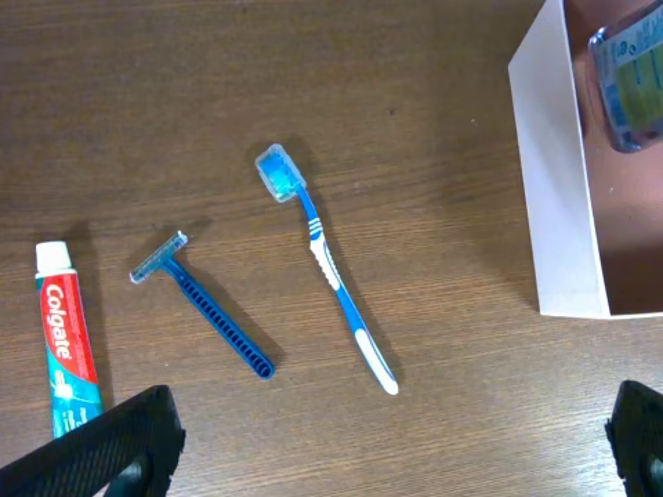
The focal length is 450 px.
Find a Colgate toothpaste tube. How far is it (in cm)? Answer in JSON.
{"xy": [68, 338], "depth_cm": 28.4}
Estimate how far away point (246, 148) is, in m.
0.324
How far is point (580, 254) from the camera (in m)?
0.246
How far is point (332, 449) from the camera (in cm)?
30.1
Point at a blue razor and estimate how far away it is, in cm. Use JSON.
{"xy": [205, 304], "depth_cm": 30.3}
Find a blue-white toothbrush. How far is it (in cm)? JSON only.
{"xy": [325, 269], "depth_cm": 30.7}
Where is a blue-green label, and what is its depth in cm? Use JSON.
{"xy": [660, 69], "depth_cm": 22.8}
